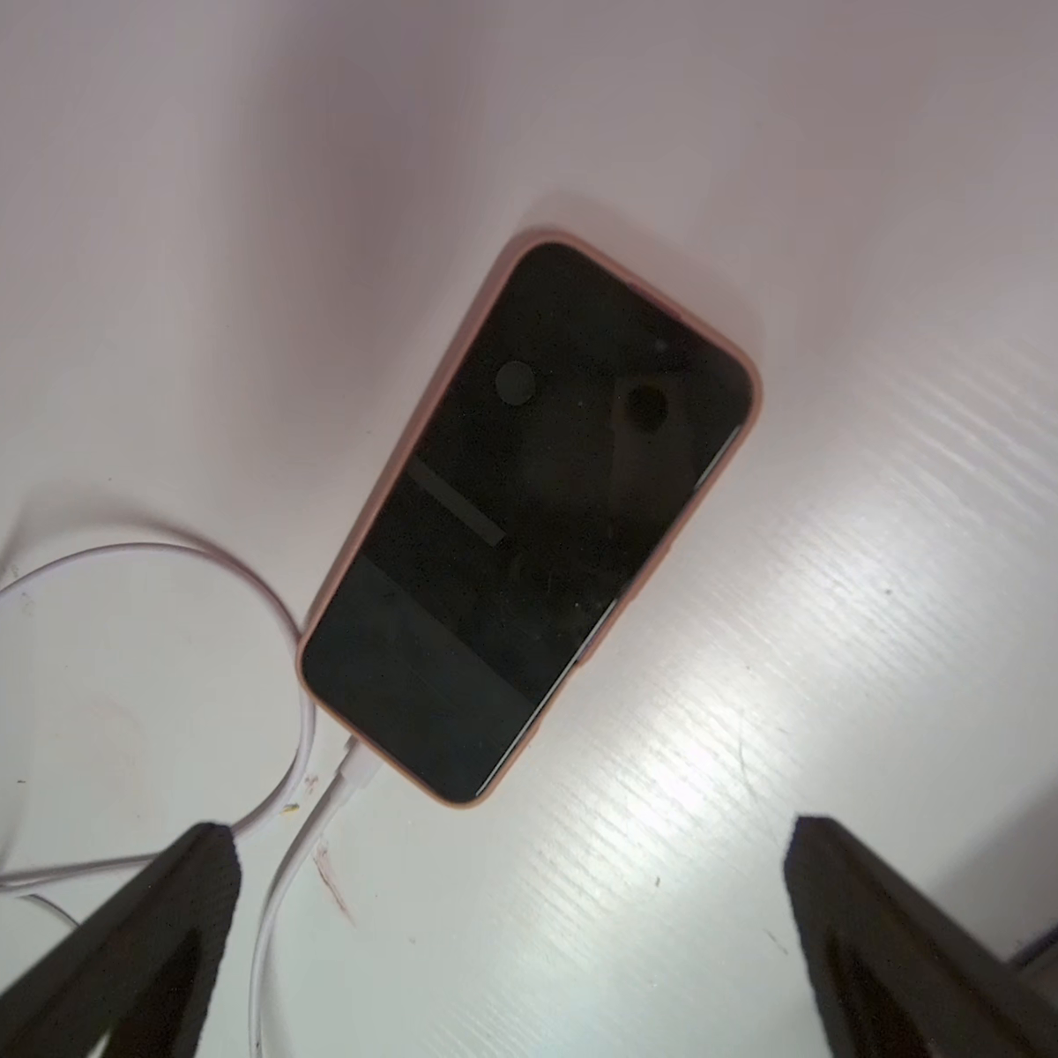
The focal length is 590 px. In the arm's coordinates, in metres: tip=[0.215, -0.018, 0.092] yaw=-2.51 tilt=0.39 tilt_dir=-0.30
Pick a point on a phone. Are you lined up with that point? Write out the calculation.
Phone: at (587, 409)
Going straight down, the gripper lands at: (573, 668)
Offset right in the image ≈ 0.003 m
Offset up in the image ≈ 0.068 m
Image right, in the arm's axes = (cos(yaw), sin(yaw)) = (cos(-2.51), sin(-2.51)) = (-0.807, -0.590)
Image up, in the arm's axes = (-sin(yaw), cos(yaw)) = (0.590, -0.807)
Move = offset right × image right + offset up × image up = 0.003 × (-0.807, -0.590) + 0.068 × (0.590, -0.807) = (0.038, -0.057) m
Goal = tip + move = (0.215, -0.018) + (0.038, -0.057) = (0.253, -0.075) m
Length of the move = √(0.038² + (-0.057)²) = 0.069 m
Lined up (within 0.02 m)? 0.069 ≥ 0.02, so no
